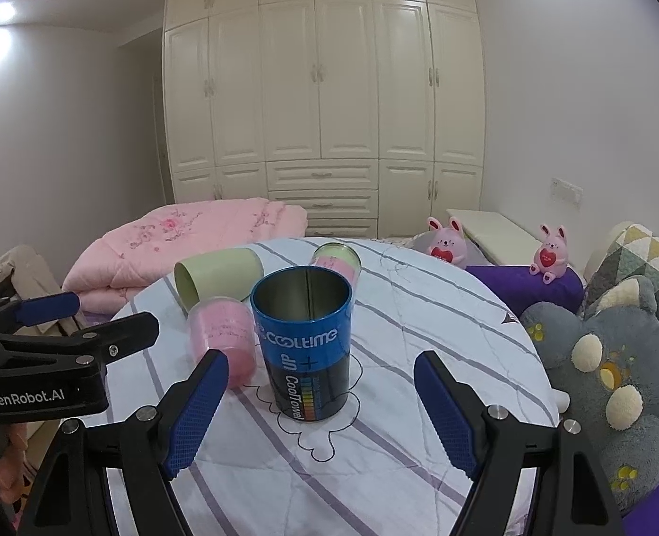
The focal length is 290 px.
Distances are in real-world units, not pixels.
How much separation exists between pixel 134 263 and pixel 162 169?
3015mm

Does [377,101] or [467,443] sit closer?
[467,443]

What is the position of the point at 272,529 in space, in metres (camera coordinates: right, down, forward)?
(-0.034, 0.160, 0.123)

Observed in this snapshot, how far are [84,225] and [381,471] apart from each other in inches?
113.76

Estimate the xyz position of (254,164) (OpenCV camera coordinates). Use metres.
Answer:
(-0.527, -0.740, 1.940)

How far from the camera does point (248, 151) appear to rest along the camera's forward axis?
190.1 centimetres

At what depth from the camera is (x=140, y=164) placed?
2718mm

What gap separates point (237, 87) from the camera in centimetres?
168.2

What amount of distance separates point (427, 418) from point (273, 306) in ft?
0.494

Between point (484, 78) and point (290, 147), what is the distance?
148.6cm

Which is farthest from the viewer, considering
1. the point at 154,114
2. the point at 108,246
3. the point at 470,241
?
the point at 154,114

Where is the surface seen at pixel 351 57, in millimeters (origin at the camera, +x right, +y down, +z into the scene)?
(153, -1396, 1560)

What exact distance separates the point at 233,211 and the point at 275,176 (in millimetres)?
710

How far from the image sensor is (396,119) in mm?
1741

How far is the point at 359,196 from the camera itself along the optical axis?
1998 millimetres

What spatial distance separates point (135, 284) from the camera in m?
0.846

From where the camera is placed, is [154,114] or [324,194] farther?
[154,114]

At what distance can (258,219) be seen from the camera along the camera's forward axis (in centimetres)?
131.8

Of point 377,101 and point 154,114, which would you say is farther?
point 154,114

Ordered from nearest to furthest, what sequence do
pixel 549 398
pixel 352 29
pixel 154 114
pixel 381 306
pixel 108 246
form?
1. pixel 549 398
2. pixel 381 306
3. pixel 108 246
4. pixel 352 29
5. pixel 154 114

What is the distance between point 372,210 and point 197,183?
1.336 meters

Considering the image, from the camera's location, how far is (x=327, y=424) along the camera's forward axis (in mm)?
205

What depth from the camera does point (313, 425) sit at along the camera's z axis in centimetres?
20.3
